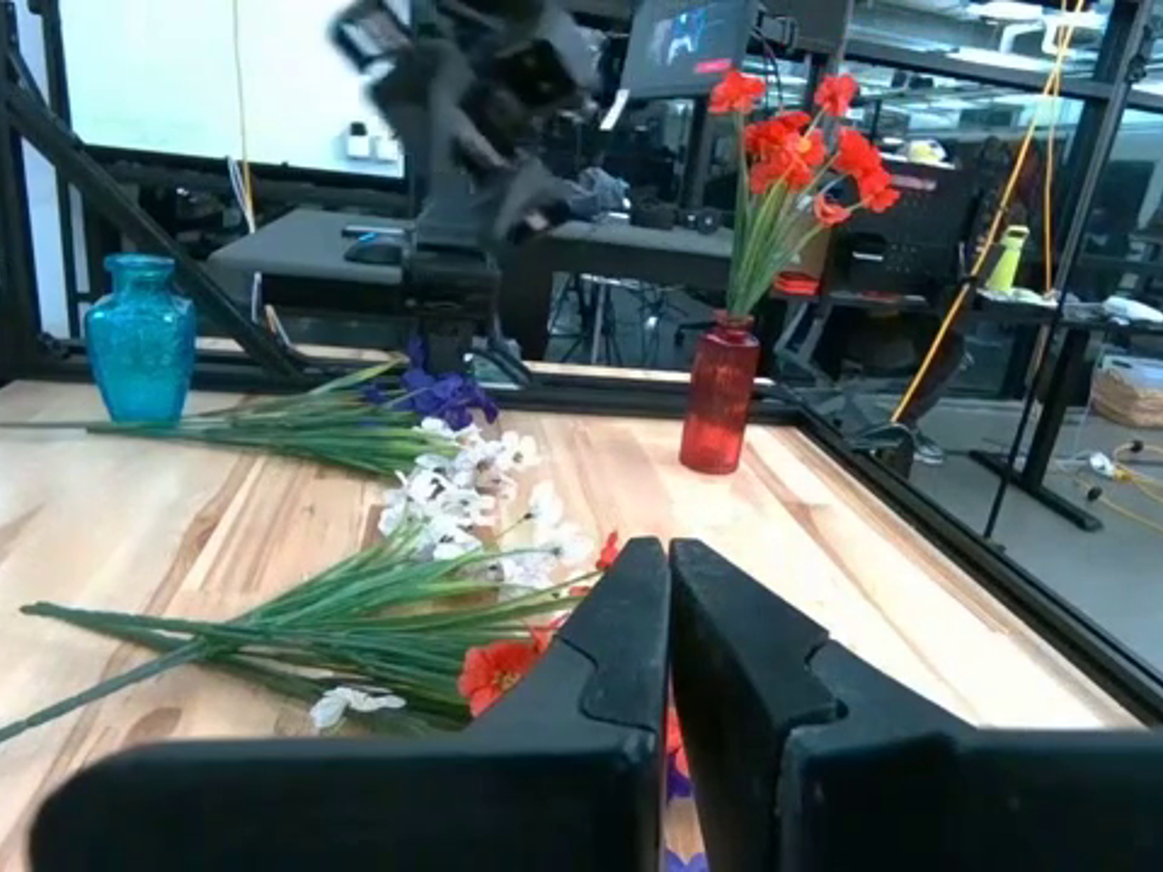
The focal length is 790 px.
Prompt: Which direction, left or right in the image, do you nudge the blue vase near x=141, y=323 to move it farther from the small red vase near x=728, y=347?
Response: Left.

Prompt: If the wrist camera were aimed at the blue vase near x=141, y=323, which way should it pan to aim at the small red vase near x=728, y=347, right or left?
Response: Right.

